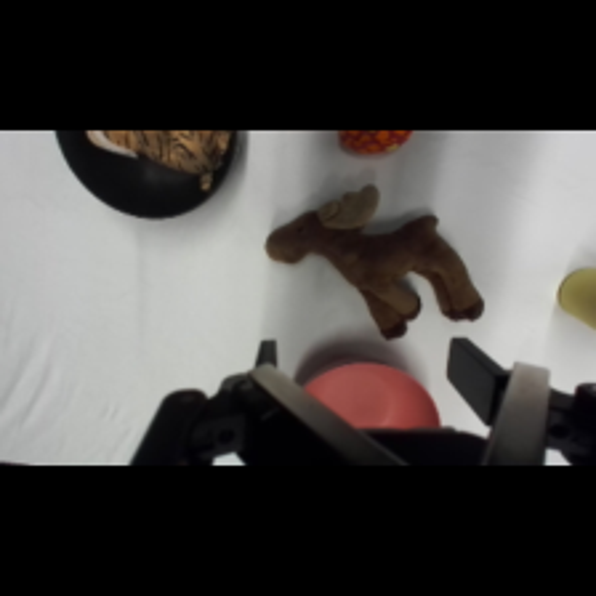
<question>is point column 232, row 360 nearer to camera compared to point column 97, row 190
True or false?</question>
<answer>False.</answer>
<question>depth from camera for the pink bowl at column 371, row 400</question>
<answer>From where the picture was taken, the pink bowl at column 371, row 400 is about 16.3 inches away.</answer>
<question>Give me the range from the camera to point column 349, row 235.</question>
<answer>The photo places point column 349, row 235 at a depth of 13.0 inches.</answer>
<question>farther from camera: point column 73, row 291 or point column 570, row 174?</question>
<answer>Of point column 73, row 291 and point column 570, row 174, the one with the larger depth is point column 73, row 291.</answer>
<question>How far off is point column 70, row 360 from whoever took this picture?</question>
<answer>The depth at point column 70, row 360 is 16.8 inches.</answer>
